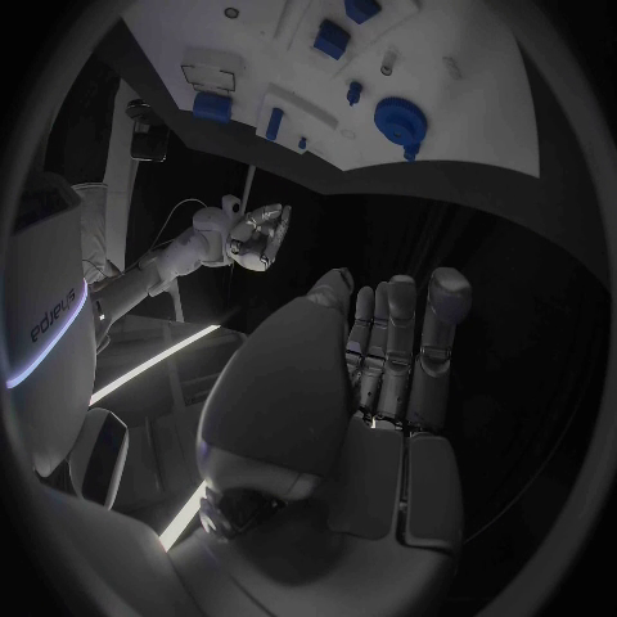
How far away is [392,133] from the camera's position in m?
0.133

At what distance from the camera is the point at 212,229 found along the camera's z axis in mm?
368

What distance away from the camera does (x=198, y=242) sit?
1.198 ft

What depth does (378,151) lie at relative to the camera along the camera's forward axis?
0.210 metres

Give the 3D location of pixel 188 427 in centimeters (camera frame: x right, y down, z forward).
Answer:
(-160.7, 125.8, 179.1)

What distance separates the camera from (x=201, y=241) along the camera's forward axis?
36.6 cm

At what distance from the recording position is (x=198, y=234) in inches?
14.39

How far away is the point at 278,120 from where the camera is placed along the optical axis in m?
0.188

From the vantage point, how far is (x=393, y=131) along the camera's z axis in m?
0.131

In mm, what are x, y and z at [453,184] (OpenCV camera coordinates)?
(210, -146, 181)

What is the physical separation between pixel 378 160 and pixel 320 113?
0.389 feet

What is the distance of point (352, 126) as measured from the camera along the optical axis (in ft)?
0.585

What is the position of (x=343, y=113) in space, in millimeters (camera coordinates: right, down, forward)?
(42, -190, 160)
